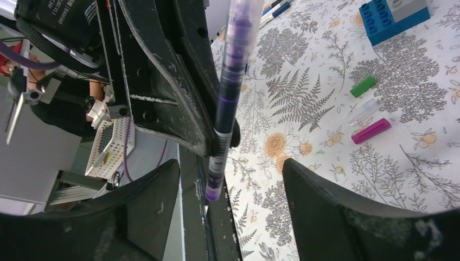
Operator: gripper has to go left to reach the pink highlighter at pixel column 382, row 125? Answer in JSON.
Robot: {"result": false}
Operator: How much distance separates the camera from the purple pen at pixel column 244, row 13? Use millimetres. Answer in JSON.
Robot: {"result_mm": 85}
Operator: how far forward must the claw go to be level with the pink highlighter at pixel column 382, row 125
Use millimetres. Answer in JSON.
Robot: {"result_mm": 91}
